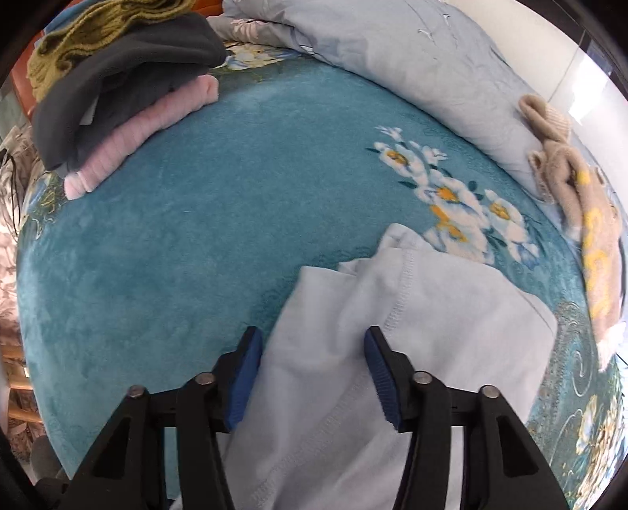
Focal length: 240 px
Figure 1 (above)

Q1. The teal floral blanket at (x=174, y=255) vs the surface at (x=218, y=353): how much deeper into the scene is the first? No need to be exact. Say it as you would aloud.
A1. one inch

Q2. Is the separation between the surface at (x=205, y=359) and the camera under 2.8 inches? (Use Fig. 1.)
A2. no

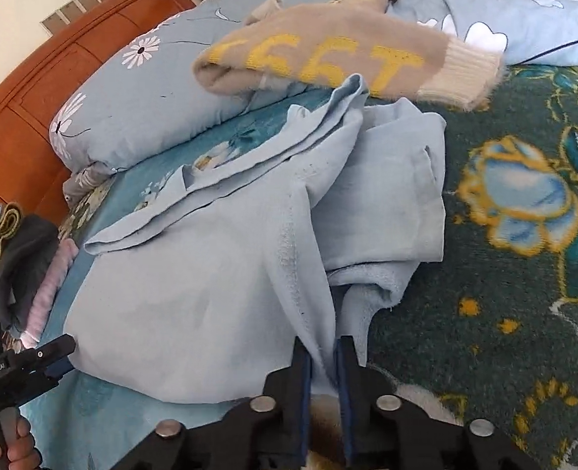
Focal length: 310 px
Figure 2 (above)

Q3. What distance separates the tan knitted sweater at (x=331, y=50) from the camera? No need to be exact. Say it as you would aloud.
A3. ten inches

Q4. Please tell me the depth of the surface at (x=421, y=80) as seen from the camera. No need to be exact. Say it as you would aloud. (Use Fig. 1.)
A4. ten inches

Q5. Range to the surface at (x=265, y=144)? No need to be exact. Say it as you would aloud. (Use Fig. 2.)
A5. nine inches

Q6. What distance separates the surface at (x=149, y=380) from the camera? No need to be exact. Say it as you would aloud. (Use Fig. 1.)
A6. five inches

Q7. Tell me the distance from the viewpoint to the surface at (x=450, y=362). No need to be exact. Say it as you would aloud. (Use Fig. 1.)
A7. four inches

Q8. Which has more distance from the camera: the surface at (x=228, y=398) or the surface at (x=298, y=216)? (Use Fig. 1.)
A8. the surface at (x=298, y=216)

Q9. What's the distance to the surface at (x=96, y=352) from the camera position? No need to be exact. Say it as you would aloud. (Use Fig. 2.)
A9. eight inches

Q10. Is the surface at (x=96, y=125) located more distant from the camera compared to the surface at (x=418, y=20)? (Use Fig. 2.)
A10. yes

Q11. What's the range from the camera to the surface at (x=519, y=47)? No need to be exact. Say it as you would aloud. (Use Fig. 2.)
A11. seven inches

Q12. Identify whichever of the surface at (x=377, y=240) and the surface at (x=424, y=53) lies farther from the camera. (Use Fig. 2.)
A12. the surface at (x=424, y=53)

